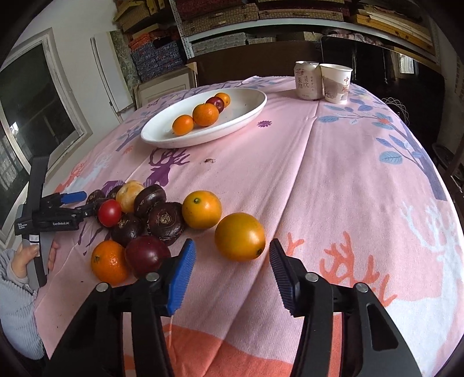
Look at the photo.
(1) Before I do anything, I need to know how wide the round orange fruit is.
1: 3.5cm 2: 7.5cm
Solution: 1
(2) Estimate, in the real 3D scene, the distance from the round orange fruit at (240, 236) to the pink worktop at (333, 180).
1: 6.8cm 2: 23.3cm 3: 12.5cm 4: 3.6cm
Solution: 3
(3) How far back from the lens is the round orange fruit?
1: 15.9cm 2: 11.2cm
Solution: 2
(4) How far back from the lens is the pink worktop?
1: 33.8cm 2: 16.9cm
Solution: 2
